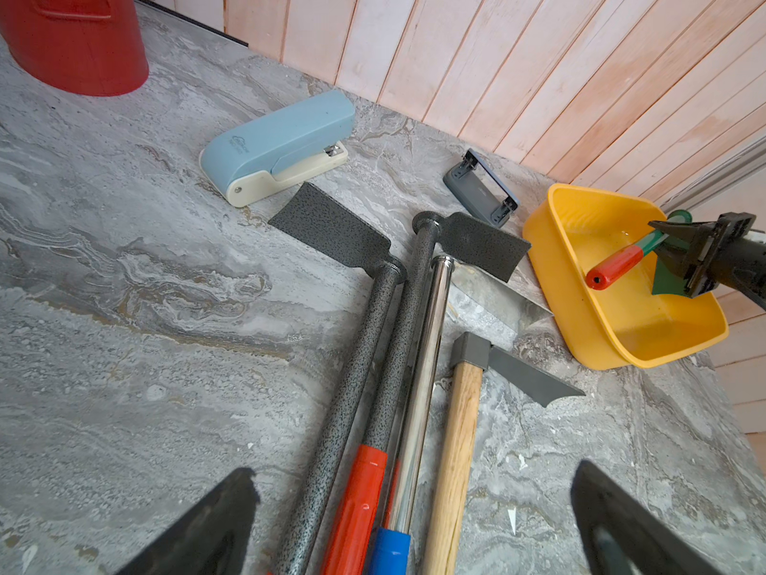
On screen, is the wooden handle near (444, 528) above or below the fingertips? In the image, the wooden handle near (444, 528) is below the fingertips.
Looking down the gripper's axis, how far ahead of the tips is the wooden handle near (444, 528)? Approximately 8.0 centimetres.
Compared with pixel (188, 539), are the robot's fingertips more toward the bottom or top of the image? The robot's fingertips are nearer the top of the image than pixel (188, 539).
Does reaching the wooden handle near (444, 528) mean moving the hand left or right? That's right.
